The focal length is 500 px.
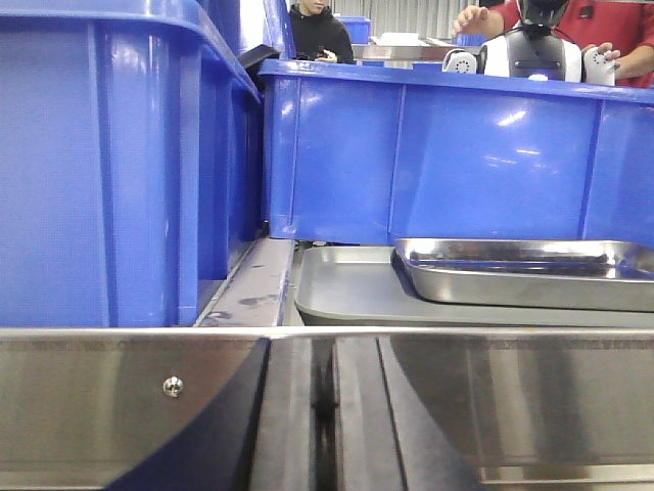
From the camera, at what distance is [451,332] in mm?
242

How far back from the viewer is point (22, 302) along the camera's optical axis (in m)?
0.236

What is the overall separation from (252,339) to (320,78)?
30.4 centimetres

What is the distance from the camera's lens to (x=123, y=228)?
0.767 ft

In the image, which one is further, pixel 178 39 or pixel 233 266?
pixel 233 266

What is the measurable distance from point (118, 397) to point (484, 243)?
1.265ft

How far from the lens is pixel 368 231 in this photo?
51.5 centimetres

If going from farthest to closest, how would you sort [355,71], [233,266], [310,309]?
[355,71]
[233,266]
[310,309]

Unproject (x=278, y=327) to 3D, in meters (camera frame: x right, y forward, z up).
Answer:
(-0.018, 0.251, -0.052)

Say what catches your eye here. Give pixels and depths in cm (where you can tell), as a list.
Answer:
- steel rail (123, 394): 23.1 cm
- flatter tray (353, 291)

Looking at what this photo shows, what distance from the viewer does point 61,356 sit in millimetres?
235

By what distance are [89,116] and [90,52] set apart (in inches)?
1.05

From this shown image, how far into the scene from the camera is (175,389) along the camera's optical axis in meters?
0.239

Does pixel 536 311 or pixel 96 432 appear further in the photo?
pixel 536 311

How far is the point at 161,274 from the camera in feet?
0.789

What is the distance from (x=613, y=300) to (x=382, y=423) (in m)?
0.339

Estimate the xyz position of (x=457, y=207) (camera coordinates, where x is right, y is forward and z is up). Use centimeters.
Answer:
(14.7, 52.0, 1.7)

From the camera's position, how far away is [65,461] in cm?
22.7
